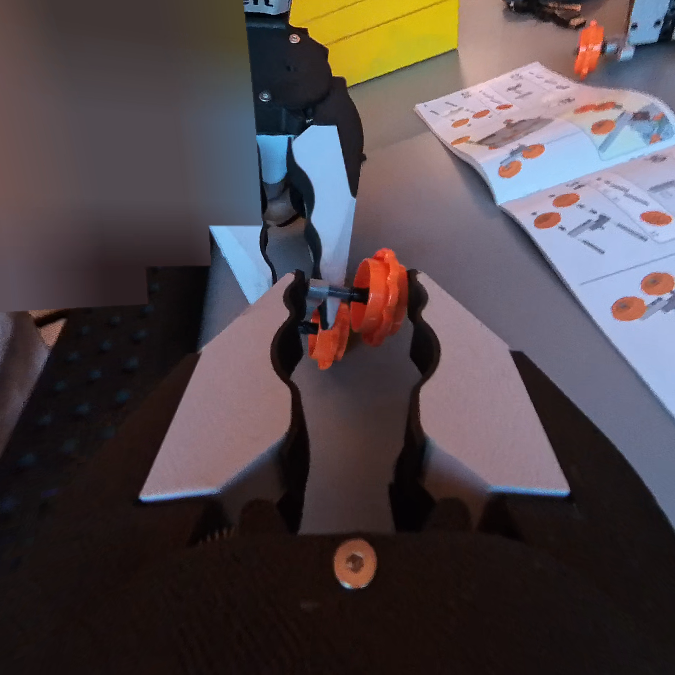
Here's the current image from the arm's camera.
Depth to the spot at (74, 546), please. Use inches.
2.4 inches
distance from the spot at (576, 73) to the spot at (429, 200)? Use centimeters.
20.0 centimeters
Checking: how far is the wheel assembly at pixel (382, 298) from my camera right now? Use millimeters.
134 millimeters
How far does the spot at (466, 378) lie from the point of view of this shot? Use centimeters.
8.4 centimeters
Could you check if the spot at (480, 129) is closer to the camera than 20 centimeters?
No
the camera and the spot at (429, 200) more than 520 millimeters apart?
No
